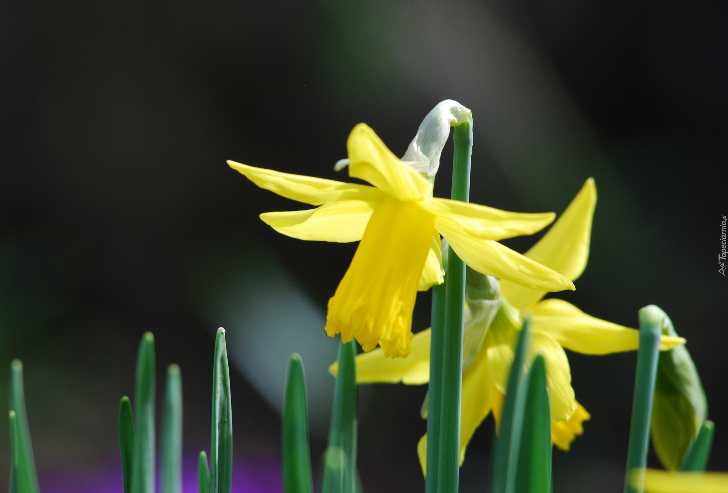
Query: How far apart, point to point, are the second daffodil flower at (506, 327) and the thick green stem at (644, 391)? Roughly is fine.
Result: 4 centimetres
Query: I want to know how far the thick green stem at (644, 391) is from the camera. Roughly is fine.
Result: 13 centimetres
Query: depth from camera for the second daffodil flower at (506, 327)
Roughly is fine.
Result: 16 centimetres
